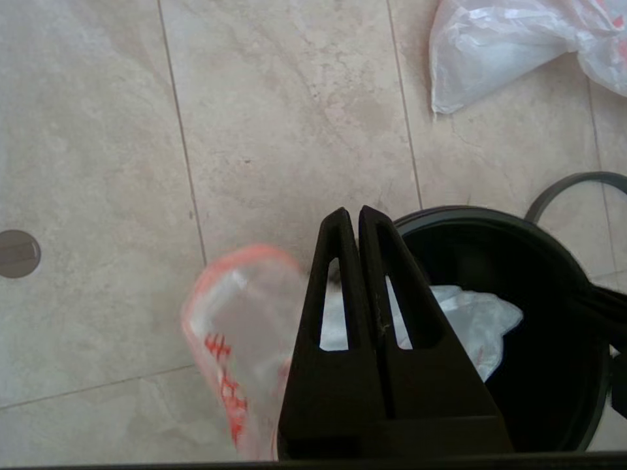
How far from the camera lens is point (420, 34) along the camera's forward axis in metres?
0.598

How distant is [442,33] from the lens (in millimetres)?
528

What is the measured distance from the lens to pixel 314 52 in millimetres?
572

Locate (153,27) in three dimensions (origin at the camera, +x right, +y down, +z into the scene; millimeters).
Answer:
(-198, -258, 533)

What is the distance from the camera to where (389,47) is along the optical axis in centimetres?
59.2

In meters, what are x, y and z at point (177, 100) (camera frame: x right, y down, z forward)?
(-0.172, -0.170, 0.544)

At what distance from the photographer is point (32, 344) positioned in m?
0.537

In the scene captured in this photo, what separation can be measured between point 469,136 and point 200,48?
0.396 meters

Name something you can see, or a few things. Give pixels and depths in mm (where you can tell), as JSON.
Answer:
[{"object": "new bag", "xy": [228, 326]}, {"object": "floor drain", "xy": [13, 253], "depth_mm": 535}, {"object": "bin", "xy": [554, 365]}]

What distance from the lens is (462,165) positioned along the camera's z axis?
63.1cm

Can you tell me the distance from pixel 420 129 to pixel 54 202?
0.498 metres

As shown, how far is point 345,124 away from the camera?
0.591 metres

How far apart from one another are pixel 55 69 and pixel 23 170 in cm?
12.7

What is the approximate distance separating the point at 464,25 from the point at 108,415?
66.7 centimetres

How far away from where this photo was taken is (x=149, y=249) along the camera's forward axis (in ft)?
1.828
